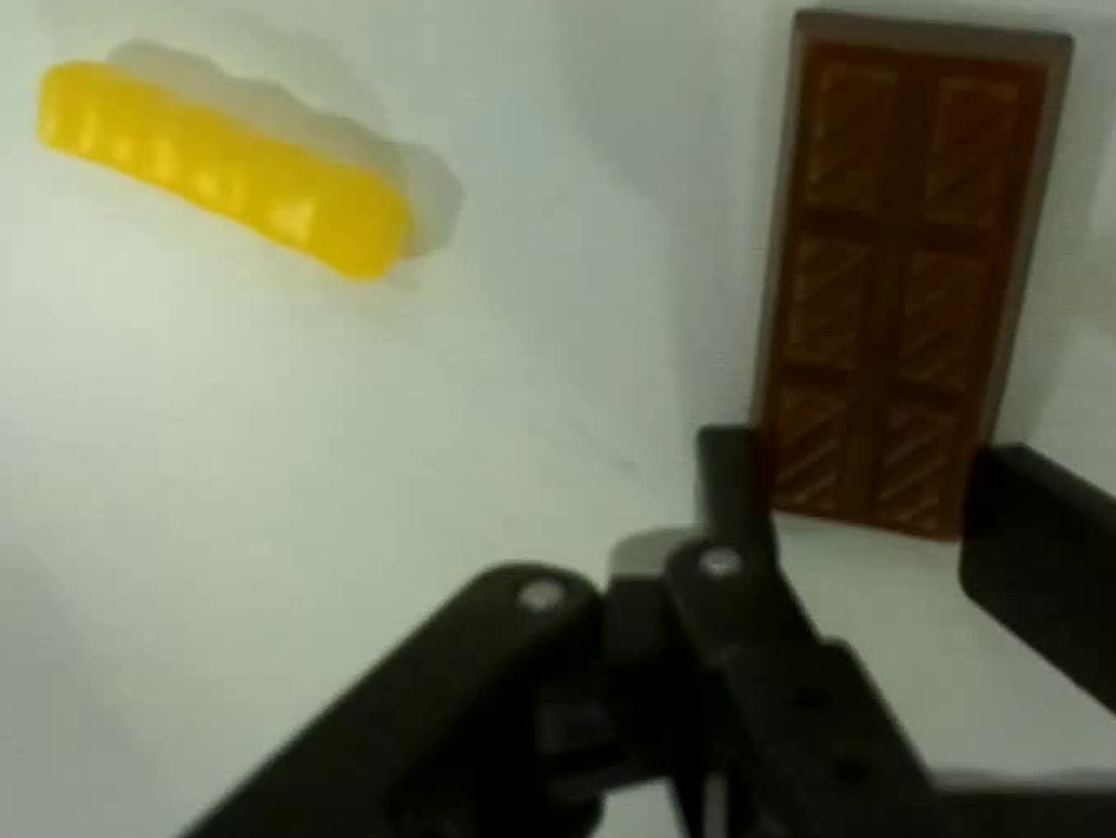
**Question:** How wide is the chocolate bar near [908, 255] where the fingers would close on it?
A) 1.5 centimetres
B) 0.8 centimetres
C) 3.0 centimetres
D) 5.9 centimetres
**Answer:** C)

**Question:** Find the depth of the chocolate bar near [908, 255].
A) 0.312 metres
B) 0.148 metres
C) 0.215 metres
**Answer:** B)

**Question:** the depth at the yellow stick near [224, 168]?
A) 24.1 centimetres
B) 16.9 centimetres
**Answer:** B)

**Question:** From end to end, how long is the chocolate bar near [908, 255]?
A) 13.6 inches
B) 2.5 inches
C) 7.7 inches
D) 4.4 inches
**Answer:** B)

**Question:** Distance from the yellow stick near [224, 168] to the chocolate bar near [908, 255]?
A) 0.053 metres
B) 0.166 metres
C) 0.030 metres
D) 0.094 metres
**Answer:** D)

